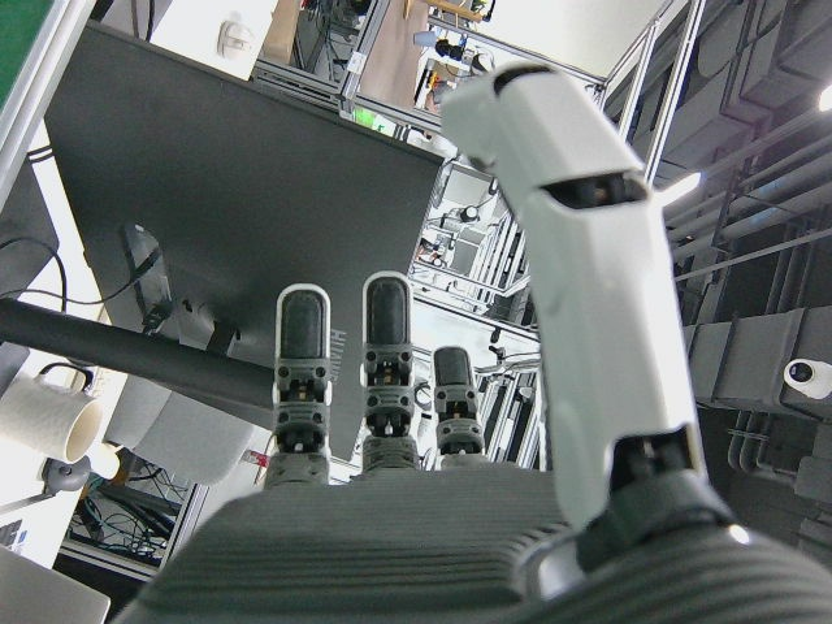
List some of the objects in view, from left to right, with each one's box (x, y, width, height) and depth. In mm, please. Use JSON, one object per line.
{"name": "white mug", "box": [0, 363, 103, 101], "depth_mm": 712}
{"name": "black computer monitor", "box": [0, 162, 58, 233], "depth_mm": 629}
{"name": "black computer monitor", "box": [47, 25, 394, 431], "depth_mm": 468}

